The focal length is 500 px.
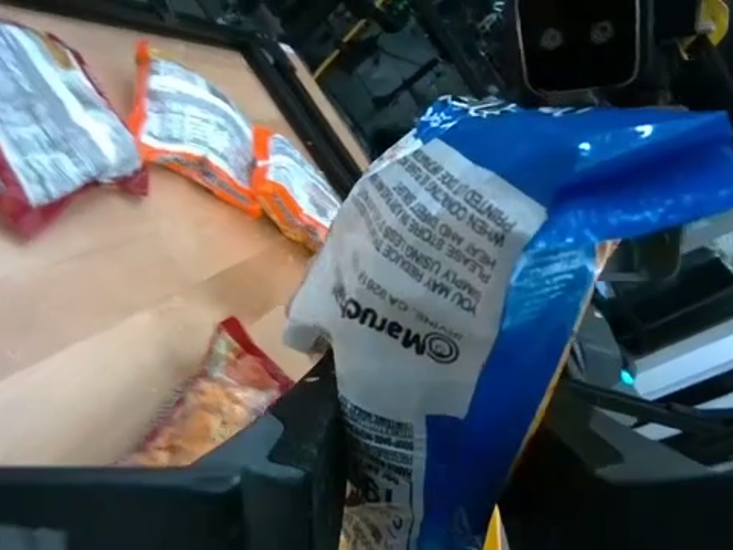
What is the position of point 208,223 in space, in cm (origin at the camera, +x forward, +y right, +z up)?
(41.0, -13.1, 4.2)

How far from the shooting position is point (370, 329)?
75 millimetres

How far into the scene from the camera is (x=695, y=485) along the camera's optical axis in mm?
42

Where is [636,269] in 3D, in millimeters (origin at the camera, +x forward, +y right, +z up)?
(168, 92, 2)

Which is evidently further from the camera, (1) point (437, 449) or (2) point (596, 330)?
(2) point (596, 330)

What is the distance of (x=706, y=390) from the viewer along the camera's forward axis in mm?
2649

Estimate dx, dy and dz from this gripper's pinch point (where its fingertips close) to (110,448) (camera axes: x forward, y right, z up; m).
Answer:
(0.145, -0.143, -0.070)

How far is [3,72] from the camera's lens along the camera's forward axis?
0.283m

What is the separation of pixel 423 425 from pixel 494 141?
42 millimetres

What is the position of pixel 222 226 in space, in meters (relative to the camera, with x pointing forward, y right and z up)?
(0.420, -0.122, 0.041)

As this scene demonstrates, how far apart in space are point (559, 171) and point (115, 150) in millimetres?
324

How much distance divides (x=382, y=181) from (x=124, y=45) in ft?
1.524

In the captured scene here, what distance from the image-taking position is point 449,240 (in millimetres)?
68

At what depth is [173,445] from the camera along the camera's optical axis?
0.826 feet

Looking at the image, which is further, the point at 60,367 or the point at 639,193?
the point at 60,367

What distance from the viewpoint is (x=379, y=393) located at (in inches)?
2.99

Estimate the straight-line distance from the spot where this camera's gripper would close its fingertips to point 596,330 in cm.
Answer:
113.3

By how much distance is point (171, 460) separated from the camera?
9.69 inches

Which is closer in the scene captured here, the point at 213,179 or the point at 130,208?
the point at 130,208

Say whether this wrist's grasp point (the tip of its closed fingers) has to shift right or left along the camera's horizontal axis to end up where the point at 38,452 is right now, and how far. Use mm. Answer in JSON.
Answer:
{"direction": "left", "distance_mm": 163}

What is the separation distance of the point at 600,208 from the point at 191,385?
27.0cm

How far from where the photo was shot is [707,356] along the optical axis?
110.28 inches

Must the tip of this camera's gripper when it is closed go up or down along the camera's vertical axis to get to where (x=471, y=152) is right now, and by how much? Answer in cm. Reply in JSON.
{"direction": "up", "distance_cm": 3.8}

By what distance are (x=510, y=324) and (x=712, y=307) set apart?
3728 millimetres

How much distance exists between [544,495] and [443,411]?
0.060 feet

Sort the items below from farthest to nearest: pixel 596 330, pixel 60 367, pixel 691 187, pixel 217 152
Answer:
pixel 596 330, pixel 217 152, pixel 60 367, pixel 691 187

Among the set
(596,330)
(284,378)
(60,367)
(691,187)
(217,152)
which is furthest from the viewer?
(596,330)
